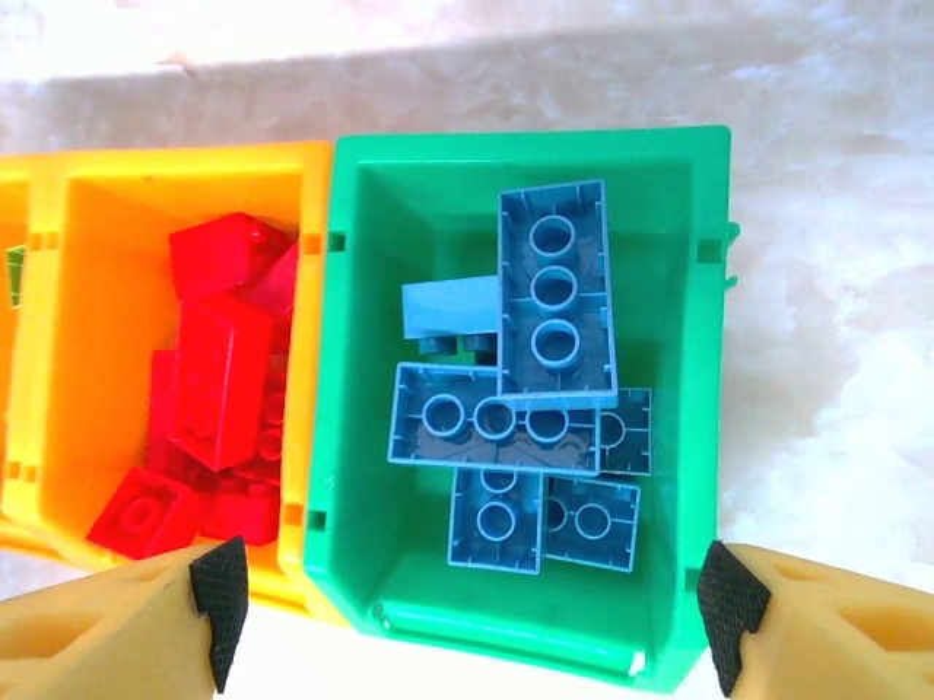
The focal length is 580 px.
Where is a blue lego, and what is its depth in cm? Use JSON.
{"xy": [498, 528], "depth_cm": 20.2}
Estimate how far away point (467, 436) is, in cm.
18.0
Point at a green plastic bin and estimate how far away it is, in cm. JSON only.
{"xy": [413, 197], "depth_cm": 21.2}
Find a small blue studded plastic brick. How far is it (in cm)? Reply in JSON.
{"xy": [453, 422], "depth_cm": 18.4}
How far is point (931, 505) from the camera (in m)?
0.207
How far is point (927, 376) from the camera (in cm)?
20.8
